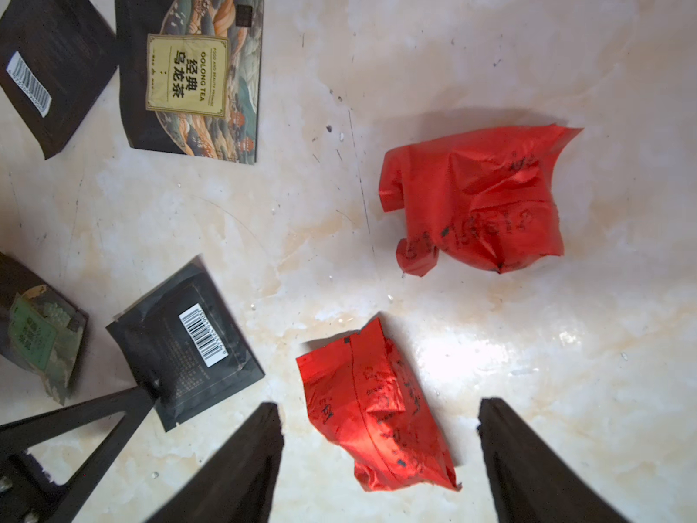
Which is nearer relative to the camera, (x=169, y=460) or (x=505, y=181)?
(x=505, y=181)

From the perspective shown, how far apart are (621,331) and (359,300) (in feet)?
0.416

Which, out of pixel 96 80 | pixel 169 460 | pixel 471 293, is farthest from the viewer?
pixel 169 460

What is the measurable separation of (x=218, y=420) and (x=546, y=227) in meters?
0.224

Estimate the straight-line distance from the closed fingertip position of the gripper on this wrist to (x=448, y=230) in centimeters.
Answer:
6.6

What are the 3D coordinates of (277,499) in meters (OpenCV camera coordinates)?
(-0.046, 0.149, 0.204)

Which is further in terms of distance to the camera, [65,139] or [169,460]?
[169,460]

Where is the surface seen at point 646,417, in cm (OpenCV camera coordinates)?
(14.2, 6.9, 12.6)

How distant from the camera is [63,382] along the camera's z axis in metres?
0.247

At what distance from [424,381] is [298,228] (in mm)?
106

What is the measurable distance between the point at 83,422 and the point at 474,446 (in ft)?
0.750

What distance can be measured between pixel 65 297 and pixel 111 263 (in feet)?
0.180

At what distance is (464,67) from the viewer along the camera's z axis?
0.130m

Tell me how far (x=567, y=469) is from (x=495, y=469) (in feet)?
0.083

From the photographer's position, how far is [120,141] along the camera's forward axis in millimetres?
200

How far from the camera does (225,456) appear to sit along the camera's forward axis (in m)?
0.074

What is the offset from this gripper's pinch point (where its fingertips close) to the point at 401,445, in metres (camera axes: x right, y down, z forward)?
(0.016, 0.031, 0.042)

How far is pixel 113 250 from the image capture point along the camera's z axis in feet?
0.709

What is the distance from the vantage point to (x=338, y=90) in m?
0.150

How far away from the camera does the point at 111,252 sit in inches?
8.54

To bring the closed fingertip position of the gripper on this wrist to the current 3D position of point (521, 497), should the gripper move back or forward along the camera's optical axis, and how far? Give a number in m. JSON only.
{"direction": "back", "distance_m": 0.024}

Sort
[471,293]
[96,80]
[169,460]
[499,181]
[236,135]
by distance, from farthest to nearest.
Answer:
[169,460]
[96,80]
[236,135]
[471,293]
[499,181]

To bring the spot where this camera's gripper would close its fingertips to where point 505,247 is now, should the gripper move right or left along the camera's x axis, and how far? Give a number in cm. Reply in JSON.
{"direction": "right", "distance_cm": 5.2}

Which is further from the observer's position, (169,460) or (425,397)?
(169,460)

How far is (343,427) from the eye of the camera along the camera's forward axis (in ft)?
0.477

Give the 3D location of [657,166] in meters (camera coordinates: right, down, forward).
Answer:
(0.131, -0.038, 0.111)

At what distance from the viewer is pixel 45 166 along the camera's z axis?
224mm
